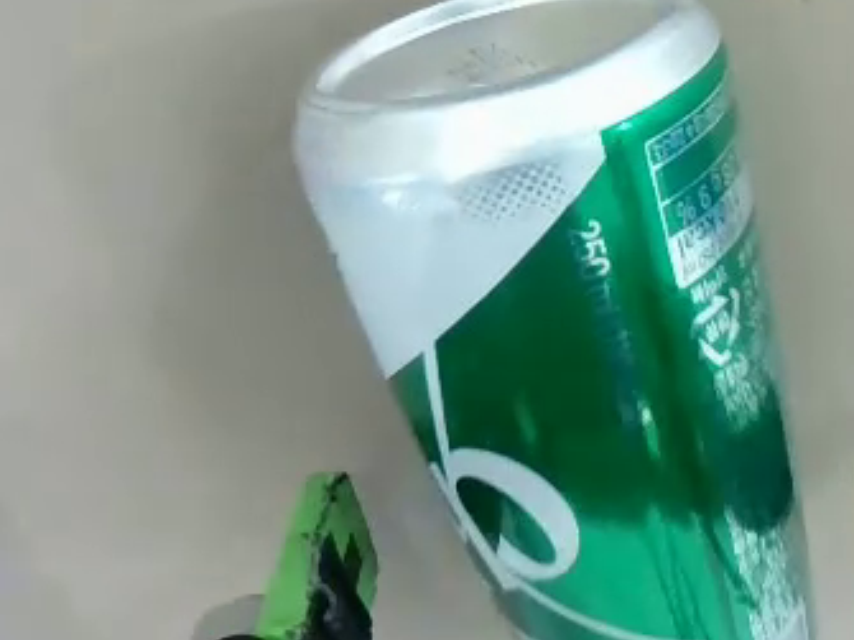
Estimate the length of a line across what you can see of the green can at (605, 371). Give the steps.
True size ~ 4.4 cm
Edges: (406, 411), (774, 339)
Size in pixels = sqrt((774 - 406)**2 + (411 - 339)**2) = 375 px
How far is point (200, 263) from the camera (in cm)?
14.0
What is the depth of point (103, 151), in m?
0.130
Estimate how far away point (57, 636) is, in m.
0.176
